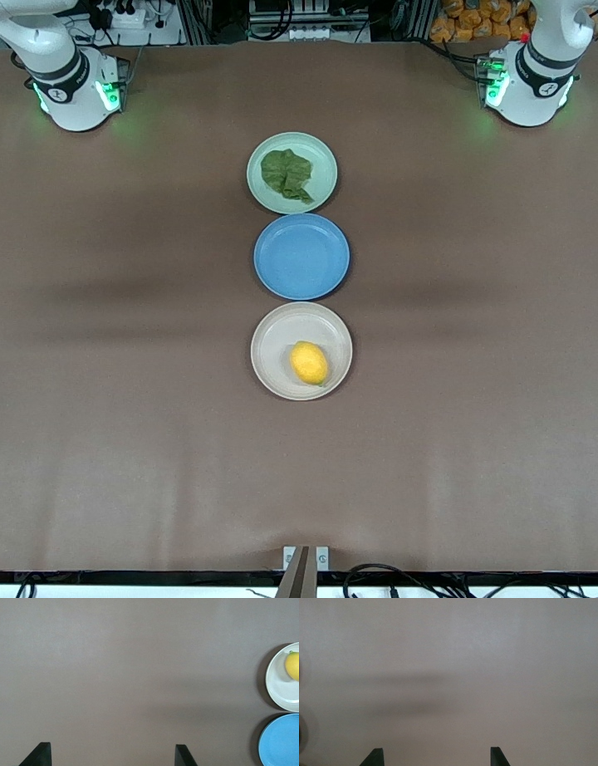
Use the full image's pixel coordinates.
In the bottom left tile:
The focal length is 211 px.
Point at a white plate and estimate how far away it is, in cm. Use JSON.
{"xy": [277, 685], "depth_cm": 59.5}
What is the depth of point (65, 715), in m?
0.61
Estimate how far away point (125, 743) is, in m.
0.61
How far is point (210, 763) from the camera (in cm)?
61.7
